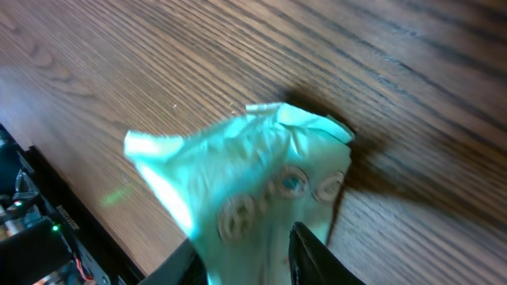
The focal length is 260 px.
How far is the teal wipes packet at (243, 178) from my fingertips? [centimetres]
Around 2.6 centimetres to the teal wipes packet at (243, 178).
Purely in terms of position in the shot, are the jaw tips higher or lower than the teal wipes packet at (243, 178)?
In the shot, the jaw tips appear lower than the teal wipes packet at (243, 178).
